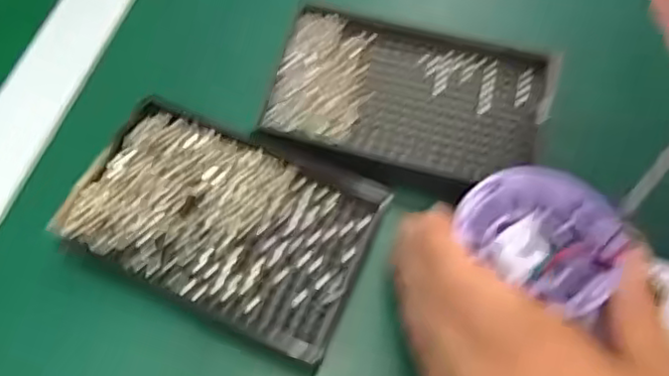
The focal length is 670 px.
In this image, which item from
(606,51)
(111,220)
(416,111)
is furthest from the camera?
(606,51)

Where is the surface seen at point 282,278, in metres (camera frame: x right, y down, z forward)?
(-0.025, 0.042, 0.308)

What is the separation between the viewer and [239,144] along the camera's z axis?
0.337 meters

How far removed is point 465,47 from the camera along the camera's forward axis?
383 mm

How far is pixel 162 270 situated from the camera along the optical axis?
0.300 metres

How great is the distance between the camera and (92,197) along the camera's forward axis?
309 millimetres

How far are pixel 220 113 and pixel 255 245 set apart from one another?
0.222 metres

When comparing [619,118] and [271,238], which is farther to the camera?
[619,118]

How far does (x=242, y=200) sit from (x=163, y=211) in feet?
0.128

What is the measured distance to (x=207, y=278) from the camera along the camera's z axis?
0.302 meters

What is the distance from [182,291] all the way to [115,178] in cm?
6.8

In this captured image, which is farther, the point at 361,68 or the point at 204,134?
the point at 361,68

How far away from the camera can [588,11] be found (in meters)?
0.438

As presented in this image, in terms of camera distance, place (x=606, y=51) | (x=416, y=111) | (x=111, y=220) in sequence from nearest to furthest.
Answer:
(x=111, y=220) → (x=416, y=111) → (x=606, y=51)

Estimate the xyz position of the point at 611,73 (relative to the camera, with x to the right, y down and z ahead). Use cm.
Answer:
(16.9, -7.1, 45.5)

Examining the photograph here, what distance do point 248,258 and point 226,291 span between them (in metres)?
0.019

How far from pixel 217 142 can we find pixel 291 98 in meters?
0.045

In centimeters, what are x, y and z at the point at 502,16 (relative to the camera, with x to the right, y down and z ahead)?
(10.3, -10.9, 44.7)

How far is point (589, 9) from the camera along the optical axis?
438 millimetres

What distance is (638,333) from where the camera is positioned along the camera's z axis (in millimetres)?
269

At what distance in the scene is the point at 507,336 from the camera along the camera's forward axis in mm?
245

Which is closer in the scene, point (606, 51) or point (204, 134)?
point (204, 134)

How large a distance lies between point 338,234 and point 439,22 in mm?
195
